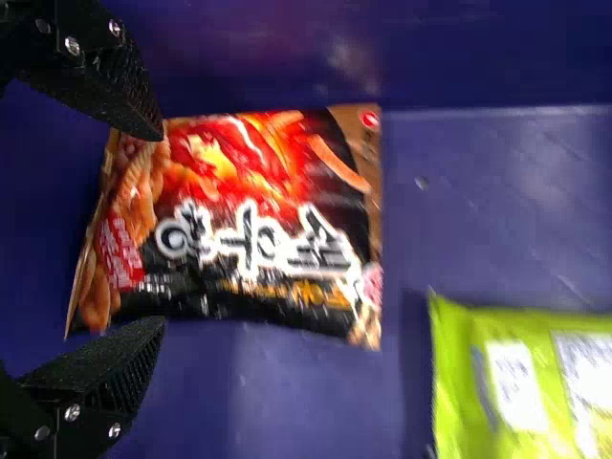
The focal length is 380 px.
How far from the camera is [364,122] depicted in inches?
10.11

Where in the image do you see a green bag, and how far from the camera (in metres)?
[516,383], 0.196 metres

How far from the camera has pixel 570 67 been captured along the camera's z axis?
230mm

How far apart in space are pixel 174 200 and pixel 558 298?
0.840 feet

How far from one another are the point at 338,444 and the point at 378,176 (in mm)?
179

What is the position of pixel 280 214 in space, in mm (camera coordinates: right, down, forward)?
(-19, -8, 241)

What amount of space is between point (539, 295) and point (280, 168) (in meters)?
0.19

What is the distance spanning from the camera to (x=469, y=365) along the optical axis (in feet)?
0.68

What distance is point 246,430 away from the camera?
0.26m

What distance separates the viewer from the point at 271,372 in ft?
0.86

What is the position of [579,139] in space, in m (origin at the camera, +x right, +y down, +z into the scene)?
(0.186, -0.061, 0.258)

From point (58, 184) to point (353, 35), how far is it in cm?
19.9

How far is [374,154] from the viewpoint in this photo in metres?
0.25

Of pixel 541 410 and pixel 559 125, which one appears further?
pixel 559 125

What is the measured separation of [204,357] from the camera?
0.895 ft

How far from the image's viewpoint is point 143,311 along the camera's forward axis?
244mm

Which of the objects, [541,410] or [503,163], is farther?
[503,163]
